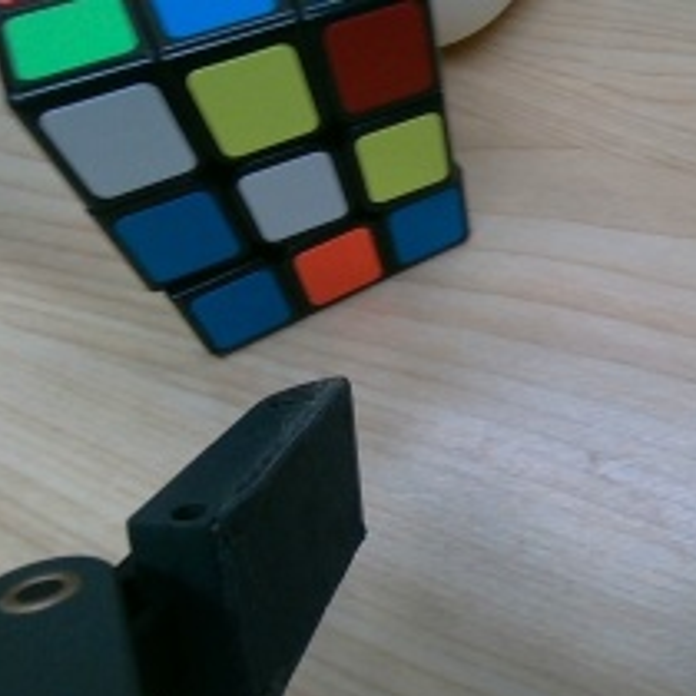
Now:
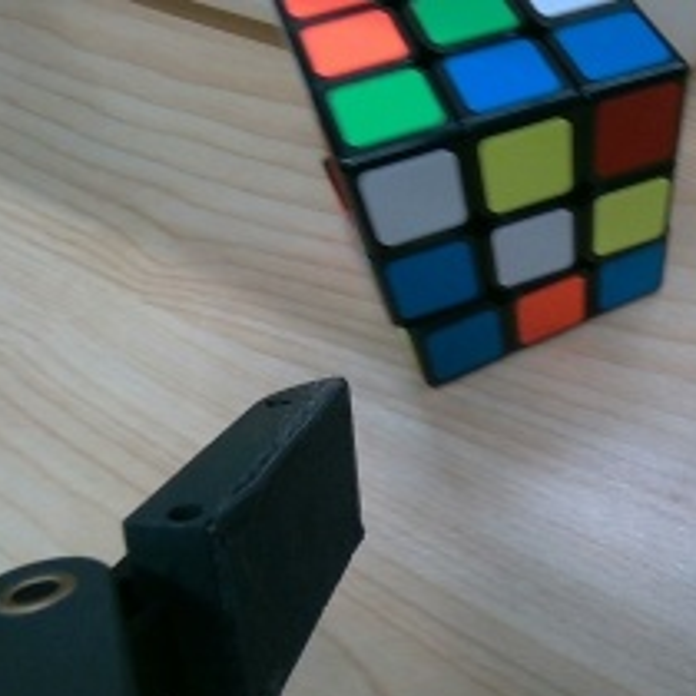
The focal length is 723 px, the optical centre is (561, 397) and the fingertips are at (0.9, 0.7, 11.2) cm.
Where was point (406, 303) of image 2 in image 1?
[153, 264]
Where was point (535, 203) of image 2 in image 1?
[279, 145]
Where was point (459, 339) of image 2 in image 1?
[233, 303]
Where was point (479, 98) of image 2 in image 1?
[182, 24]
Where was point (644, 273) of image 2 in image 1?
[444, 222]
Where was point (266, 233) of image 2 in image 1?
[39, 200]
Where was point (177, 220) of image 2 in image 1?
out of view
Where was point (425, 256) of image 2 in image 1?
[162, 210]
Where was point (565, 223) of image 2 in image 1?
[324, 168]
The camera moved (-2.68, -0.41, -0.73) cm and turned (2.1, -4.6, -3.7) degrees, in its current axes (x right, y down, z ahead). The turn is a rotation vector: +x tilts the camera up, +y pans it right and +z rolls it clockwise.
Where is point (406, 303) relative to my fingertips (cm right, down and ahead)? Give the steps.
Same point in image 1: (153, 264)
Lens distortion: small
Without the rotation = (153, 264) rotated by (-2.1, 4.6, 3.7) degrees = (237, 273)
Parallax in x = 237 - 406 = -169 px
Pixels from centre = 237 - 561 = -324 px
Depth = (focal length * move right - pixels from centre * move ahead) / parallax = (723 * (-2.68) - (-324) * (-0.73)) / (-169) = (-1937.64 - 236.52) / (-169) = -2174.16 / (-169) = 12.9 cm
Right of the camera = (x - centre x) * depth / focal length = (406 - 561) * 12.9 / 723 = -2.8 cm
Down from the camera = (y - centre y) * depth / focal length = (303 - 397) * 12.9 / 723 = -1.7 cm
From the fingertips = (right, down, depth) - fingertips = (-2.8, -1.7, 12.9) - (0.9, 0.7, 11.2) = (-3.7, -2.4, 1.7) cm
Is that point where the fingertips would close? no
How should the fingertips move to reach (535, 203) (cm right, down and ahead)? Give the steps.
Same point in image 1: (279, 145)
Lens distortion: small
Without the rotation = (279, 145) rotated by (-2.1, 4.6, 3.7) degrees = (362, 165)
Parallax in x = 362 - 535 = -173 px
Pixels from centre = 362 - 561 = -199 px
Depth = (focal length * move right - pixels from centre * move ahead) / parallax = (723 * (-2.68) - (-199) * (-0.73)) / (-173) = (-1937.64 - 145.27) / (-173) = -2082.91 / (-173) = 12.0 cm
Right of the camera = (x - centre x) * depth / focal length = (535 - 561) * 12.0 / 723 = -0.4 cm
Down from the camera = (y - centre y) * depth / focal length = (203 - 397) * 12.0 / 723 = -3.2 cm
From the fingertips = (right, down, depth) - fingertips = (-0.4, -3.2, 12.0) - (0.9, 0.7, 11.2) = (-1.3, -3.9, 0.8) cm
Is that point where the fingertips would close? no
